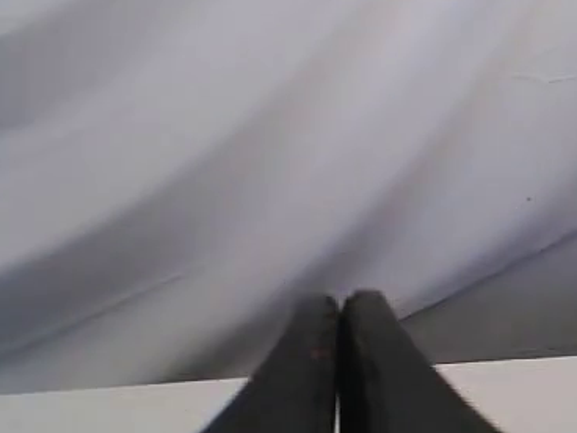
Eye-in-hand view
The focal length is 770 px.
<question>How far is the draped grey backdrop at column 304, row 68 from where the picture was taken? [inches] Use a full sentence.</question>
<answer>Along the camera's viewing axis, the draped grey backdrop at column 304, row 68 is 36 inches out.</answer>
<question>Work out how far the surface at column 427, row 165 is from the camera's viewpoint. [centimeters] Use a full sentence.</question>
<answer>The z-distance from the camera to the surface at column 427, row 165 is 95 centimeters.</answer>
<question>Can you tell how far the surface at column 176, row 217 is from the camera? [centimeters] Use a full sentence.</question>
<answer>The distance from the camera to the surface at column 176, row 217 is 100 centimeters.</answer>
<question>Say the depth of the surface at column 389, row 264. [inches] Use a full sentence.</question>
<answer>The z-distance from the camera to the surface at column 389, row 264 is 39 inches.</answer>
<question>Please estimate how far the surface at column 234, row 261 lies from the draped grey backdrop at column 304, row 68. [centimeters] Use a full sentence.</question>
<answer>The straight-line distance between the surface at column 234, row 261 and the draped grey backdrop at column 304, row 68 is 27 centimeters.</answer>
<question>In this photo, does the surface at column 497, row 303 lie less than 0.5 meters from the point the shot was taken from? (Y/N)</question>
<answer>N.</answer>
